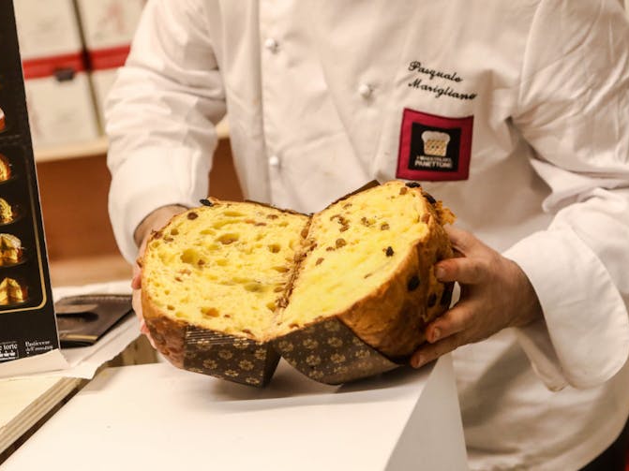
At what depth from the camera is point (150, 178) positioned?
1135mm

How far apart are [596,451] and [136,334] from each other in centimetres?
60

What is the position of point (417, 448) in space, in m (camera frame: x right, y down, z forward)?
(0.08, 0.17, 0.69)

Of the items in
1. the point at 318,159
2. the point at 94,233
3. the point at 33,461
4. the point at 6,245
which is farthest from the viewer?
the point at 94,233

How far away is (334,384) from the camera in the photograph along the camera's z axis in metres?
0.78

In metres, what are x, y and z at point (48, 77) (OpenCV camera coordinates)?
(-0.59, -0.35, 1.89)

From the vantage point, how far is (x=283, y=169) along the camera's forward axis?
1.12 metres

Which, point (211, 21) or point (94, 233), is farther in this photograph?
point (94, 233)

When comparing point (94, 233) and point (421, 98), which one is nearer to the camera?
point (421, 98)

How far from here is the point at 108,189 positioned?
238 centimetres

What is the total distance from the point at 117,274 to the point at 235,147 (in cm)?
118

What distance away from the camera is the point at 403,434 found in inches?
26.4

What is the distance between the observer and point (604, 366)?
0.90 m

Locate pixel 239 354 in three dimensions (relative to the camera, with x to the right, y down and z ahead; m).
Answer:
(-0.07, 0.10, 0.76)

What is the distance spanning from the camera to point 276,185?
45.1 inches

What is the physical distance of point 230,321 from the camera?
0.77 metres

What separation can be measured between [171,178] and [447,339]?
500 millimetres

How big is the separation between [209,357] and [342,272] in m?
0.14

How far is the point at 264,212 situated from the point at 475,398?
38 cm

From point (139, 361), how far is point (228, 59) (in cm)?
42

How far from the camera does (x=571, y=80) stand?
94cm

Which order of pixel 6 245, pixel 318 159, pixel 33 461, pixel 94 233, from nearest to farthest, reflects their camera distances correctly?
pixel 33 461 → pixel 6 245 → pixel 318 159 → pixel 94 233

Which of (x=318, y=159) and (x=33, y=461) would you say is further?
(x=318, y=159)
